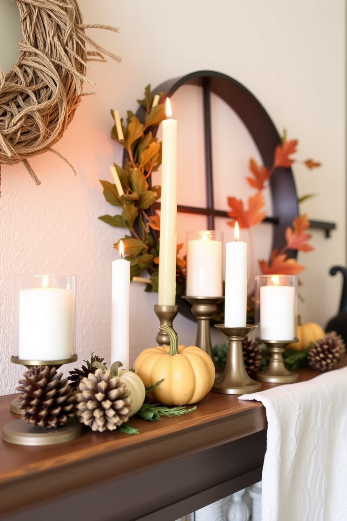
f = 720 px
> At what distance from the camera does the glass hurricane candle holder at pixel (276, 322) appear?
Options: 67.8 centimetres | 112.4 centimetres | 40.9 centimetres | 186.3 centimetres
112.4 centimetres
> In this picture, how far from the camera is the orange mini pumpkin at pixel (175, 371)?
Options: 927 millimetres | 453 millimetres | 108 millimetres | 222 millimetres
927 millimetres
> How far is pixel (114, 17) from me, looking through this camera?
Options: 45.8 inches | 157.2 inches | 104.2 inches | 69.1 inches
45.8 inches
